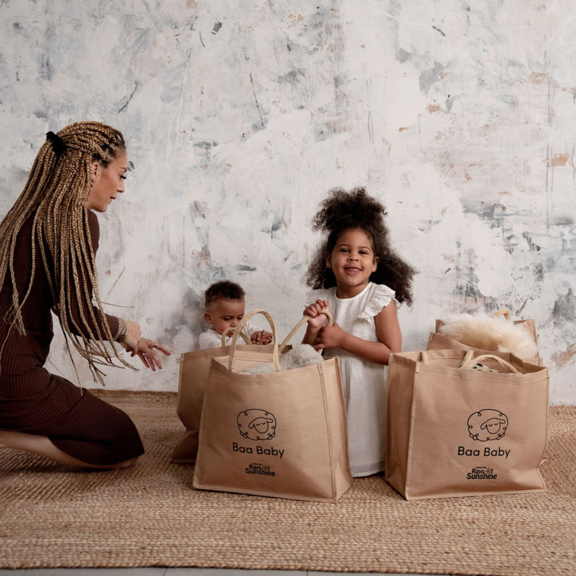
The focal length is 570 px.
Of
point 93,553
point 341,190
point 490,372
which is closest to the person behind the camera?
point 93,553

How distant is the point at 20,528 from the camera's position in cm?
126

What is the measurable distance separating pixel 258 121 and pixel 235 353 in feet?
4.17

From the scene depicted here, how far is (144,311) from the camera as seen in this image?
2.62 m

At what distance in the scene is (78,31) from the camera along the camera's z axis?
257cm

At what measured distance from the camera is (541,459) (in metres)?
1.50

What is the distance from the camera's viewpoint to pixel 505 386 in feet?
4.62

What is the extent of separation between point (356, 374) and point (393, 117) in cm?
127

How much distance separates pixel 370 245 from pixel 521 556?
101cm

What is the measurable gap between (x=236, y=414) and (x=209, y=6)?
1.91 metres

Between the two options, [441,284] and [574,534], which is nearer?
[574,534]

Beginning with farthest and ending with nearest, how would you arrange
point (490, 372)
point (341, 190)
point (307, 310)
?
point (341, 190) → point (307, 310) → point (490, 372)

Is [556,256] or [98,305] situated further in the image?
[556,256]

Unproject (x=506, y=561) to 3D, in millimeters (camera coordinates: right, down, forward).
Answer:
(433, 542, 1131)

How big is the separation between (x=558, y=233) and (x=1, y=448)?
231cm

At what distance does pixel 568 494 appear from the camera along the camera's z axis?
1.49m

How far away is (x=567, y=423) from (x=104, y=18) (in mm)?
2613

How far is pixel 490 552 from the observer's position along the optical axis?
1169mm

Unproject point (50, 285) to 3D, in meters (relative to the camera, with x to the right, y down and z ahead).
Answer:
(-0.65, -0.01, 1.57)

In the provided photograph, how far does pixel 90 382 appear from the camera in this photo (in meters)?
2.71

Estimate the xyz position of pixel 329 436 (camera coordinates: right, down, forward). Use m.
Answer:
(0.10, 0.37, 1.41)

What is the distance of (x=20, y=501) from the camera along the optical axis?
1420mm

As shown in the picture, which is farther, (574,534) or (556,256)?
(556,256)
